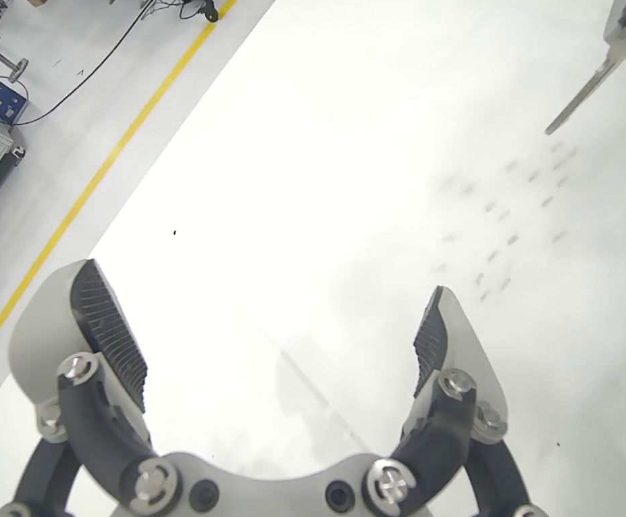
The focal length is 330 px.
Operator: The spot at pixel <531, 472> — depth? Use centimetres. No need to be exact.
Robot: Close to 16 centimetres.
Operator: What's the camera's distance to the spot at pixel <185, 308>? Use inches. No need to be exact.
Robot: 10 inches from the camera.
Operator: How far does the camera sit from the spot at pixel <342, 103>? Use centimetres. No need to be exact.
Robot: 28 centimetres from the camera.
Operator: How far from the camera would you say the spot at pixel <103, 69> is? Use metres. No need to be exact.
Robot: Depth: 2.18 metres.
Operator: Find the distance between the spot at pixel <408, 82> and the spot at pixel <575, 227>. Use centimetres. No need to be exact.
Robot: 16 centimetres or so.
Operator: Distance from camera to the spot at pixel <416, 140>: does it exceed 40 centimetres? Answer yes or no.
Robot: No
